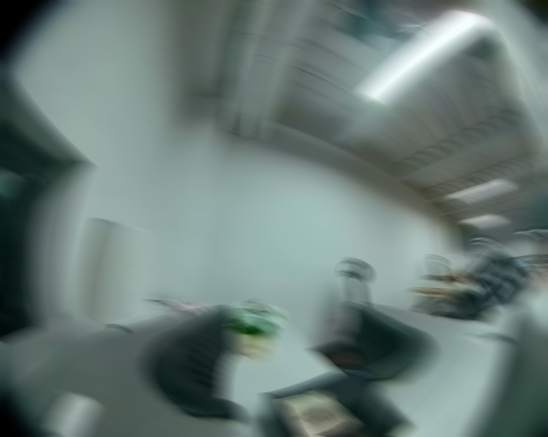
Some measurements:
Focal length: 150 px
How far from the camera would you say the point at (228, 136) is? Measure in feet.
4.8
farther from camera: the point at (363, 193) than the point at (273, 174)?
Yes.
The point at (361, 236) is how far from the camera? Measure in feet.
5.3
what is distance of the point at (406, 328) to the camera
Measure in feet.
0.1
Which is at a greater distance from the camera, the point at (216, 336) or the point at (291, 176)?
point at (291, 176)
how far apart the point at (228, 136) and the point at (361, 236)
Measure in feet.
6.3
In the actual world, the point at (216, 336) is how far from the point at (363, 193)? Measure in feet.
7.1
